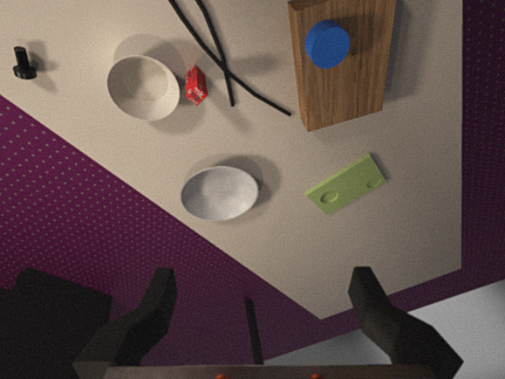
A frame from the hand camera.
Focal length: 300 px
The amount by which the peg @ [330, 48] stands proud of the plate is 2.5 cm.
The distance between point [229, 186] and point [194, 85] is 24.1 cm.
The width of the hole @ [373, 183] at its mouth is 2.9 cm.
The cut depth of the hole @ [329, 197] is 0.7 cm.
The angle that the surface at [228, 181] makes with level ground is 0°.
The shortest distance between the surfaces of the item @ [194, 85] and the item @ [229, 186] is 13.4 cm.
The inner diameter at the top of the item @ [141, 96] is 8.7 cm.
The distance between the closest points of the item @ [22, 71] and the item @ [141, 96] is 8.4 cm.
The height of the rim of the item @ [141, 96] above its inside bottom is 2.7 cm.
